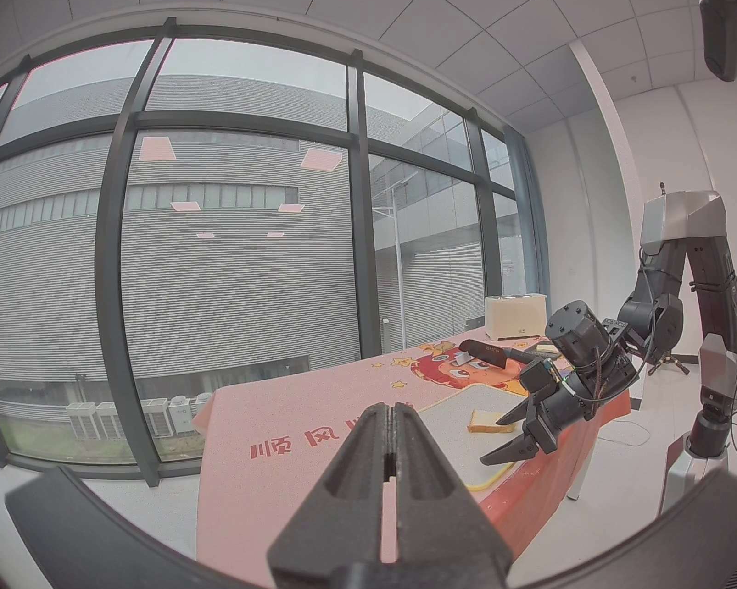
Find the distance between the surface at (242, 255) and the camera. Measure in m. 1.23 m
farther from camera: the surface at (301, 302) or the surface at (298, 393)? the surface at (301, 302)
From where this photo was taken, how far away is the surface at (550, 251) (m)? 2.38 m
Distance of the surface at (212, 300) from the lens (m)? 1.15 m
